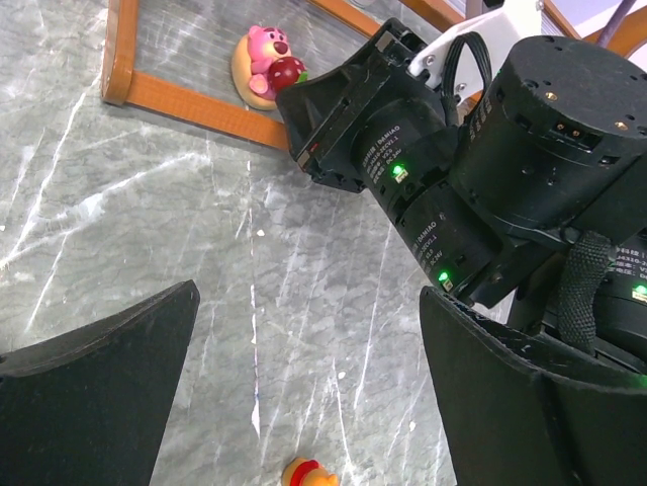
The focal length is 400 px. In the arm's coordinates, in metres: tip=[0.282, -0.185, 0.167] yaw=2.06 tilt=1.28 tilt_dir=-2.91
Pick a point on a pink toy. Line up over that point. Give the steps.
Pink toy: at (268, 45)
Going straight down, the gripper lands at: (163, 322)
Error right in the image ≈ 0.034 m
Error up in the image ≈ 0.212 m
Image right, in the arm's axes = (cos(yaw), sin(yaw)) = (cos(2.06), sin(2.06)) = (-0.470, 0.883)
Image up, in the arm's axes = (-sin(yaw), cos(yaw)) = (-0.883, -0.470)
Move = error right · image right + error up · image up = 0.034 · (-0.470, 0.883) + 0.212 · (-0.883, -0.470) = (-0.203, -0.070) m
New position = tip + move = (0.282, -0.185) + (-0.203, -0.070) = (0.079, -0.255) m
Length of the move = √((-0.203)² + (-0.070)²) = 0.215 m
Already lined up (within 0.02 m)? 0.215 ≥ 0.02, so no
